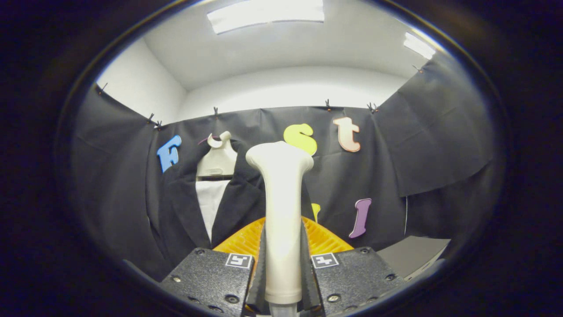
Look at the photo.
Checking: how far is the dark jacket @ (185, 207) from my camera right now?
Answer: I'd say 24.9 cm.
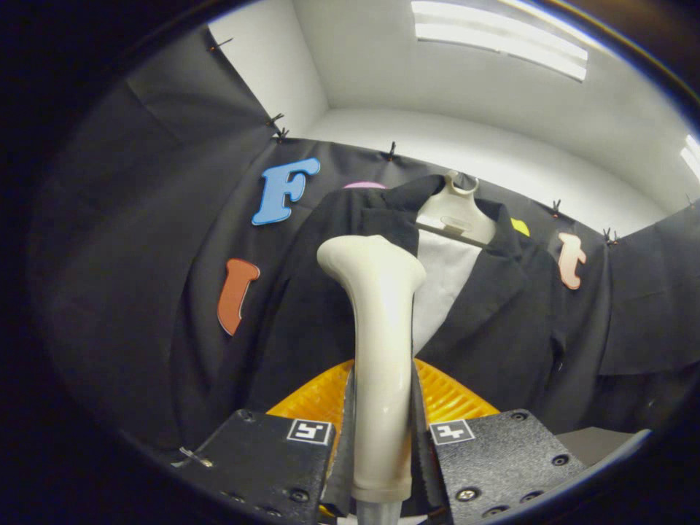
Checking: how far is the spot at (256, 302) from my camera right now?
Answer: I'd say 27.7 cm.
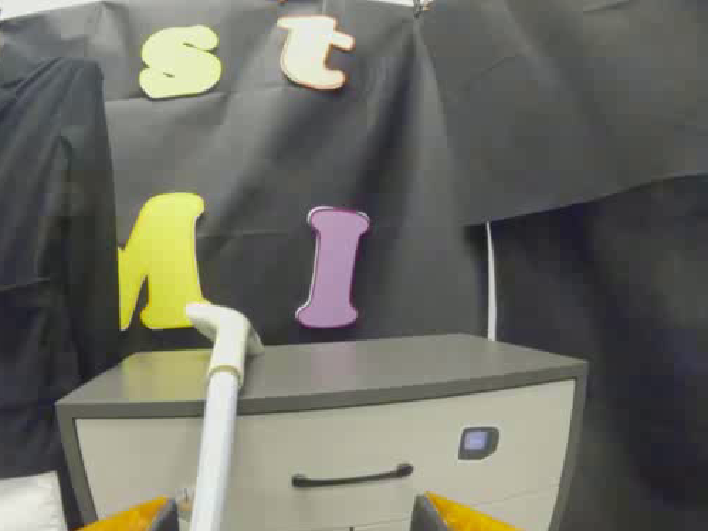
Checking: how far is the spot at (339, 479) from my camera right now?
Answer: I'd say 38.4 cm.
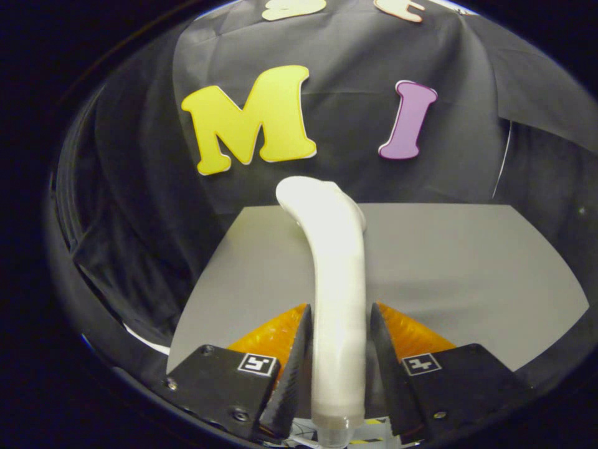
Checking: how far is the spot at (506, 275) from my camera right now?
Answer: I'd say 12.1 cm.
